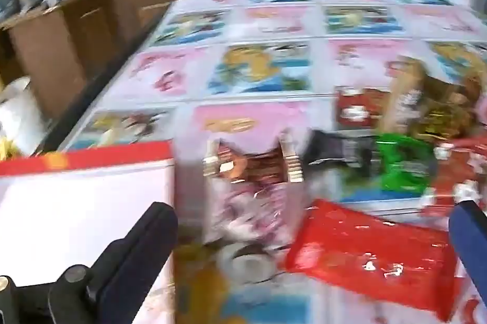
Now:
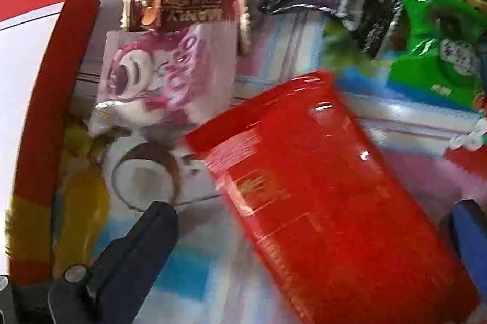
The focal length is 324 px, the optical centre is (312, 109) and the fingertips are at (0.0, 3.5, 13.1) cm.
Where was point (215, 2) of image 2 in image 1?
[274, 163]
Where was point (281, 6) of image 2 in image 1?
[310, 162]
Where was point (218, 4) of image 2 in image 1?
[275, 164]
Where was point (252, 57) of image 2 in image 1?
[305, 192]
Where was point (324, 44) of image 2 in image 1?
[341, 178]
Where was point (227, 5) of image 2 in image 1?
[281, 164]
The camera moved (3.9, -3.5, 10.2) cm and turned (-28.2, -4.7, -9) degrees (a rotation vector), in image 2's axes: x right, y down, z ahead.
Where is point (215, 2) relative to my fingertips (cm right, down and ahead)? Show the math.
Match in image 1: (274, 163)
Lens distortion: noticeable, but triangulation still works here
Corrected for the turn = (274, 163) rotated by (28.2, 4.7, 9) degrees = (305, -5)
Disparity in x = 305 - 215 = 90 px
Pixels from centre = 305 - 312 = -7 px
Depth = (focal length * move right - pixels from centre * move ahead) / disparity = (324 * 3.9 - (-7) * 10.2) / 90 = (1263.6 - (-71.4)) / 90 = 1335 / 90 = 14.8 cm
Right of the camera ≈ -4.8 cm
Down from the camera ≈ -5.3 cm
From the fingertips = (right, down, depth) - fingertips = (-4.8, -5.3, 14.8) - (0.0, 3.5, 13.1) = (-4.8, -8.8, 1.7) cm
Between the fingers? no
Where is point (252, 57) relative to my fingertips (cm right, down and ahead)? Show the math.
Match in image 1: (305, 192)
Lens distortion: small
Corrected for the turn = (305, 192) rotated by (28.2, 4.7, 9) degrees = (332, 30)
Disparity in x = 332 - 252 = 80 px
Pixels from centre = 332 - 312 = 20 px
Depth = (focal length * move right - pixels from centre * move ahead) / disparity = (324 * 3.9 - 20 * 10.2) / 80 = (1263.6 - 204) / 80 = 1059.6 / 80 = 13.2 cm
Right of the camera = (x - centre x) * depth / focal length = (252 - 312) * 13.2 / 324 = -2.4 cm
Down from the camera = (y - centre y) * depth / focal length = (57 - 109) * 13.2 / 324 = -2.1 cm
From the fingertips = (right, down, depth) - fingertips = (-2.4, -2.1, 13.2) - (0.0, 3.5, 13.1) = (-2.4, -5.6, 0.1) cm
Between the fingers? no
